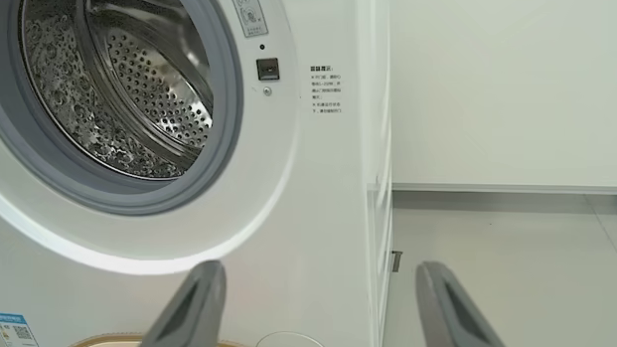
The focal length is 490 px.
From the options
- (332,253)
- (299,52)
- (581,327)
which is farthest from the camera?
(581,327)

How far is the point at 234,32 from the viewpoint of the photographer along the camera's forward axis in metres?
0.505

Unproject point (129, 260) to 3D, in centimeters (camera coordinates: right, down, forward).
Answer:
(-23.5, 11.2, 62.6)

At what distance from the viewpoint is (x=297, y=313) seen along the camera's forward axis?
1.948 ft

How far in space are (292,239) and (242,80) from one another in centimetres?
17.7

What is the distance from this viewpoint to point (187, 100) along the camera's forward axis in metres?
0.948

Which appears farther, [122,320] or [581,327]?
[581,327]

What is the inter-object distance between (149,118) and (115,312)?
1.487 ft

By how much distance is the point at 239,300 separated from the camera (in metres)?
0.598

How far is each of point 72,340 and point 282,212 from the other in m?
0.406

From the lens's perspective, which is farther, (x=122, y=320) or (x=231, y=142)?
(x=122, y=320)

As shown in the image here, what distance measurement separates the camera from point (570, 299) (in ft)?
2.793

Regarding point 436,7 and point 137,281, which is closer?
point 137,281

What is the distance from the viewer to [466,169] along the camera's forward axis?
1118 millimetres

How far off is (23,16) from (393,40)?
0.665 m

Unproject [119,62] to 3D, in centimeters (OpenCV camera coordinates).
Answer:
(-35.7, -20.7, 96.4)

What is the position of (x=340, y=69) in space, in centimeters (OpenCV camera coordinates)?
(2.8, -9.6, 48.1)

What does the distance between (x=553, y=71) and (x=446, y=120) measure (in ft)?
0.715

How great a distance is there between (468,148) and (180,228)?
28.35 inches

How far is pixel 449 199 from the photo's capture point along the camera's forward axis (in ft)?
4.188

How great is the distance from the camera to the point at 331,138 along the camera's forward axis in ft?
1.656

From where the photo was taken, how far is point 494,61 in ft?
3.346

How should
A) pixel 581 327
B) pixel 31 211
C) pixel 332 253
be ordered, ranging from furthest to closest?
pixel 581 327, pixel 31 211, pixel 332 253
